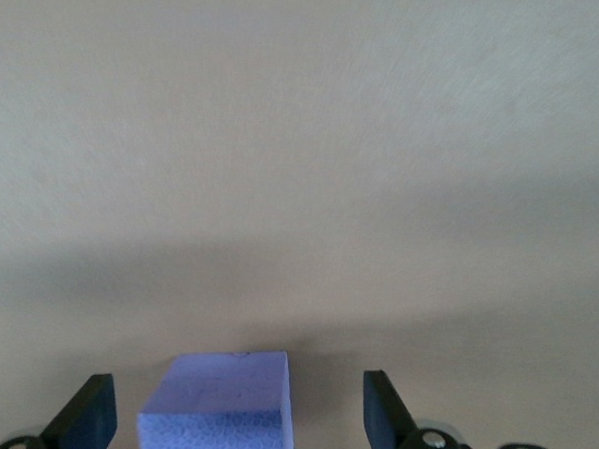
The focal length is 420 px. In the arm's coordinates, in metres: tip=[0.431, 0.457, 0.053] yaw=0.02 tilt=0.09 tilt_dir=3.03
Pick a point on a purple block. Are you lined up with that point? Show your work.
Purple block: at (217, 419)
Going straight down, the gripper lands at: (255, 332)
Error right in the image ≈ -0.006 m
Error up in the image ≈ -0.008 m
Image right, in the arm's axes = (cos(yaw), sin(yaw)) = (cos(0.02), sin(0.02)) = (1.000, 0.020)
Image up, in the arm's axes = (-sin(yaw), cos(yaw)) = (-0.020, 1.000)
Move = error right × image right + error up × image up = -0.006 × (1.000, 0.020) + (-0.008) × (-0.020, 1.000) = (-0.006, -0.008) m
Target = tip + move = (0.431, 0.457) + (-0.006, -0.008) = (0.425, 0.449) m
Length of the move = √((-0.006)² + (-0.008)²) = 0.010 m
Lined up (within 0.02 m)? 0.010 < 0.02, so yes
